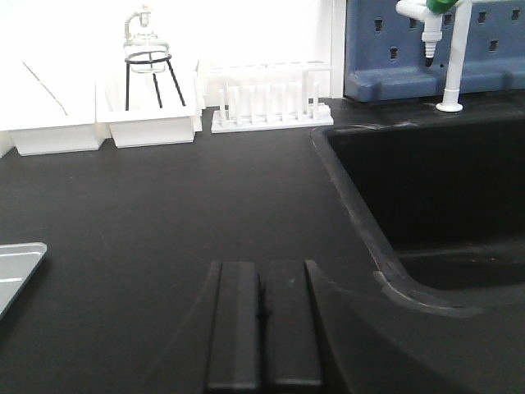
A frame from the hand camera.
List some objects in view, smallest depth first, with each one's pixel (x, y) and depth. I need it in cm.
1. silver metal tray: [18, 263]; 41.1 cm
2. white lab faucet: [423, 13]; 57.6 cm
3. white plastic tray: [145, 123]; 66.5 cm
4. white plastic tray: [51, 113]; 75.9 cm
5. black sink: [440, 210]; 77.6 cm
6. blue pegboard: [385, 58]; 83.8 cm

